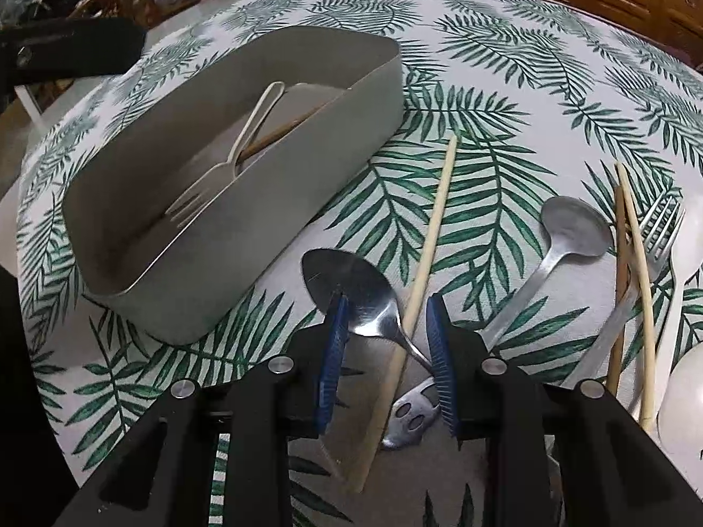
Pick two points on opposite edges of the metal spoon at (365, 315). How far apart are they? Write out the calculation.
True span: about 2.7 cm
Edges: (353, 333), (389, 283)
Apparent span = sqrt((389 - 353)^2 + (333 - 283)^2) = 62 px
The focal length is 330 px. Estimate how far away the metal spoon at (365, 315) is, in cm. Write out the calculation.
Depth = focal length * true span / apparent span = 330 * 2.7 / 62 = 14.4 cm
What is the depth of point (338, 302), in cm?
10.8
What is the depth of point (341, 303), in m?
0.108
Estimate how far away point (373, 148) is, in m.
0.190
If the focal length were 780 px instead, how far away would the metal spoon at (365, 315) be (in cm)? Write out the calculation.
Depth = focal length * true span / apparent span = 780 * 2.7 / 62 = 34.0 cm
